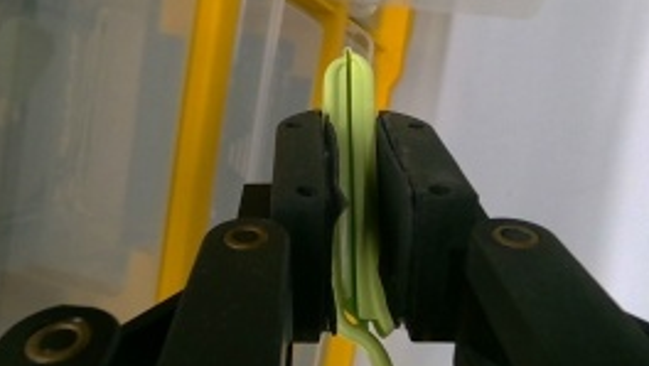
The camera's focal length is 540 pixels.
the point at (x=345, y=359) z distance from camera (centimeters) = 34.4
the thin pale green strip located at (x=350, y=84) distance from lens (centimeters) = 9.3
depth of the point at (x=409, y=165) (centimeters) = 8.6
